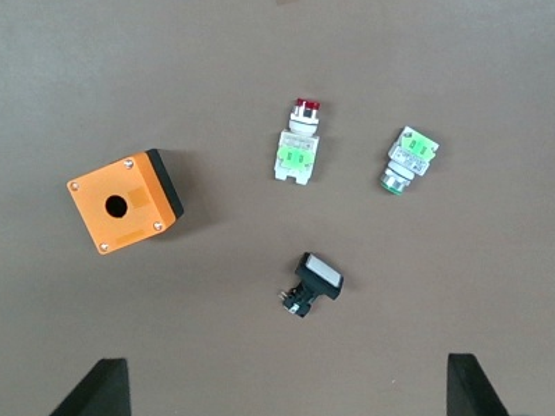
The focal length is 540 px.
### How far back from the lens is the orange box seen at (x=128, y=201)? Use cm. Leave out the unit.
50.2

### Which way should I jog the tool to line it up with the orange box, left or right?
left

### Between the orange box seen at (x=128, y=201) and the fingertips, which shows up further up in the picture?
the orange box seen at (x=128, y=201)

